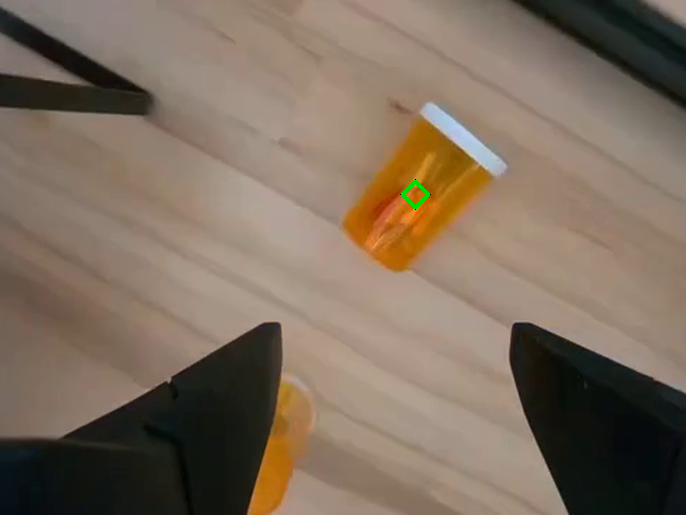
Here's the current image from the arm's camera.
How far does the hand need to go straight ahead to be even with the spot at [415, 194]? 127 millimeters.
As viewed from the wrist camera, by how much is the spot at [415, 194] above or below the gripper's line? 7 millimeters up.
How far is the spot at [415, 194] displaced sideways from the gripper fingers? 17 millimeters right.
